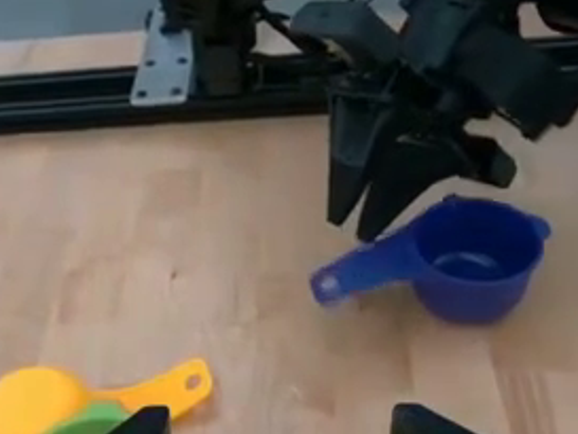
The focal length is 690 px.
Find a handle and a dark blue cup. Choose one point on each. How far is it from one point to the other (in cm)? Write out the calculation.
Handle: pixel (380, 265), depth ≈ 40.8 cm
Dark blue cup: pixel (464, 250), depth ≈ 43.6 cm
Offset across the image ≈ 6.1 cm
Depth offset = 43.6 - 40.8 = 2.8 cm
Straight-line distance = sqrt(offset across the image^2 + depth offset^2) = sqrt(6.1^2 + 2.8^2) = 6.7 cm
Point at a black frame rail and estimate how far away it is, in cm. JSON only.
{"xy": [68, 100], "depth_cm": 61.6}
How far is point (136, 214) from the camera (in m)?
0.524
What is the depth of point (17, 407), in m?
0.367
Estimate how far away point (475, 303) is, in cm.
40.1
